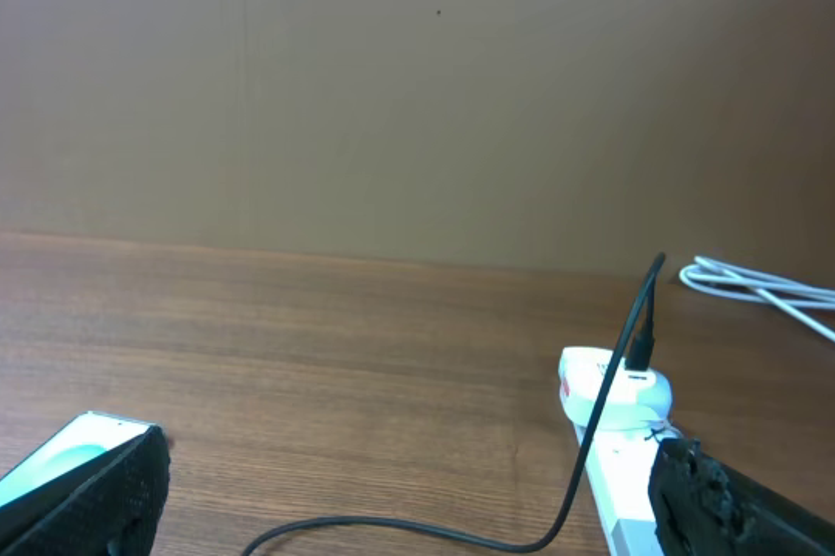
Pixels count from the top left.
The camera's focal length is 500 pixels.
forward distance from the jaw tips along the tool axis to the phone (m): 0.189
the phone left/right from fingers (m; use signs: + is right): -0.213
